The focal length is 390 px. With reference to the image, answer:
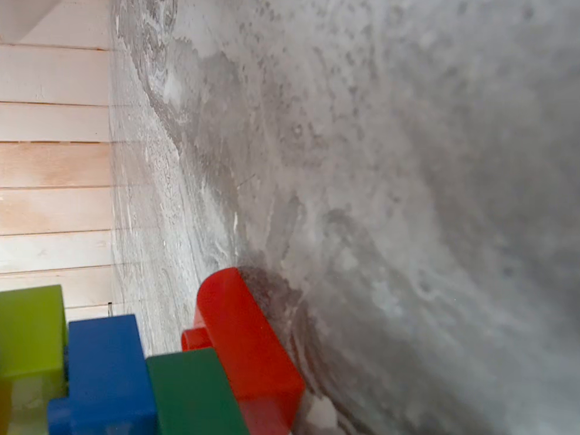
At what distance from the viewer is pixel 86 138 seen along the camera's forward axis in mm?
512

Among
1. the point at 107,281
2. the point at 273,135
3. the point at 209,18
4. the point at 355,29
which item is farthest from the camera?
the point at 107,281

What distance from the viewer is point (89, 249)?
0.577 metres

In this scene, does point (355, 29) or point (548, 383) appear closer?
point (548, 383)

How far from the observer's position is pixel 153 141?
0.249m

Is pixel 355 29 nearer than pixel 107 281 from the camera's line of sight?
Yes

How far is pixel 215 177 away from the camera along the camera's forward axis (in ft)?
0.495

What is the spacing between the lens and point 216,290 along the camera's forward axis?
123mm

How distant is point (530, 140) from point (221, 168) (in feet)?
0.336

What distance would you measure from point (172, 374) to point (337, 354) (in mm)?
39

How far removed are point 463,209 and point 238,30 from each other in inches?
3.58

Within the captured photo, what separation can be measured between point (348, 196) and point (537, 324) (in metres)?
0.037

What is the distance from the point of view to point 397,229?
2.95 inches

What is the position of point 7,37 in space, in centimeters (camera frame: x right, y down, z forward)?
(-34.1, -20.9, 42.0)

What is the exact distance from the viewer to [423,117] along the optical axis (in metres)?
0.070

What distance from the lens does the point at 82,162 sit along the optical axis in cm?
52.1

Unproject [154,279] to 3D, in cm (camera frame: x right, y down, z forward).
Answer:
(-10.1, 4.3, 27.6)

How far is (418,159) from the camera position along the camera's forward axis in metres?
0.071

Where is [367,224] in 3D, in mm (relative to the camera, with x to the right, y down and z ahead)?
(13, 1, 81)

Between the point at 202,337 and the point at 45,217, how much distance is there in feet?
1.760

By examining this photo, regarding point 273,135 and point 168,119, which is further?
point 168,119

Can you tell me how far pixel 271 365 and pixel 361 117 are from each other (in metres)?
0.059

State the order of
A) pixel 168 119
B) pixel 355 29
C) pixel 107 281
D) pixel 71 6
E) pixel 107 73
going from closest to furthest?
pixel 355 29 < pixel 168 119 < pixel 71 6 < pixel 107 73 < pixel 107 281
